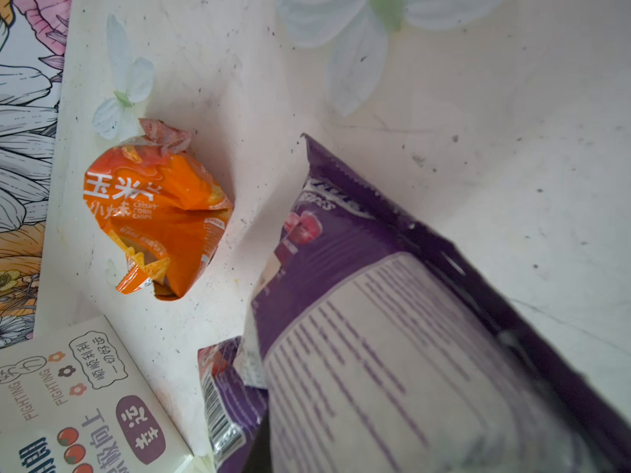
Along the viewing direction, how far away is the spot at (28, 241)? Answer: 43.5 centimeters
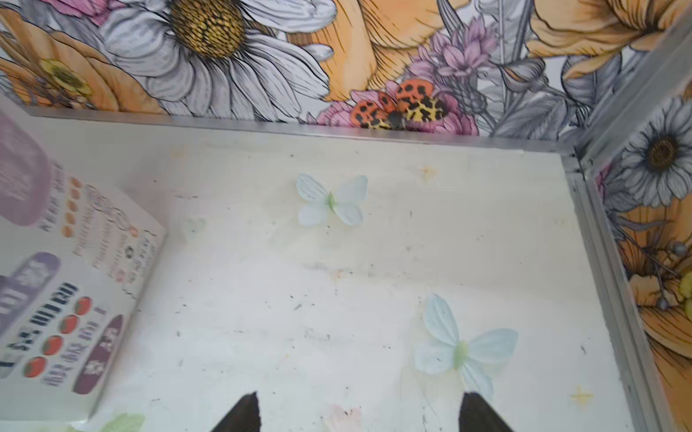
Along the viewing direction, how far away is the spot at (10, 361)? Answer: 22.9 centimeters
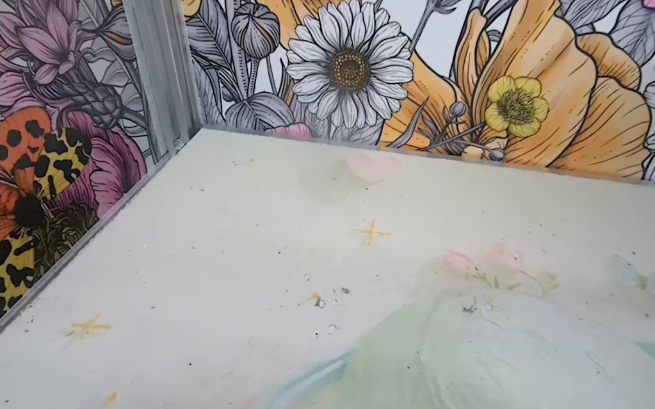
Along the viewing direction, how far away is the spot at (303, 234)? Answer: 33.2 centimeters
